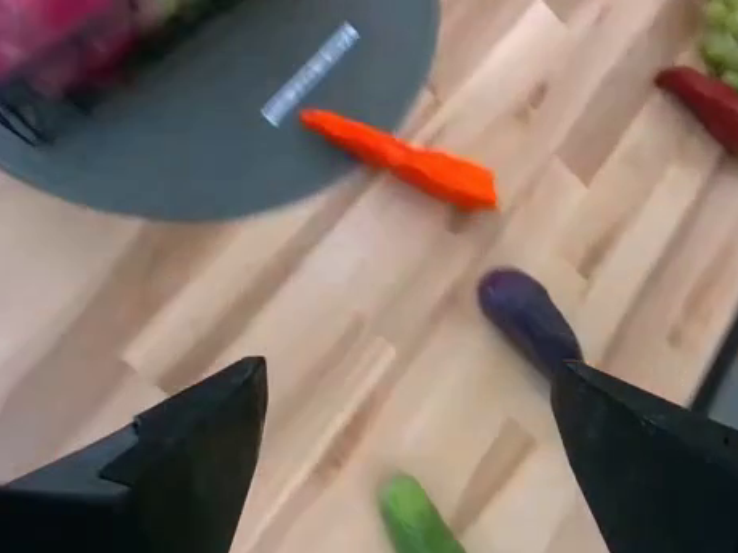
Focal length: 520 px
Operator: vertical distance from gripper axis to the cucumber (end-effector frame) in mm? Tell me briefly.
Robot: You need 197 mm down.
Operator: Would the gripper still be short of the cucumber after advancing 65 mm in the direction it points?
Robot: Yes
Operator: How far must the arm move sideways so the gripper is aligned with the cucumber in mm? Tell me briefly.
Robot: Maybe 23 mm right.
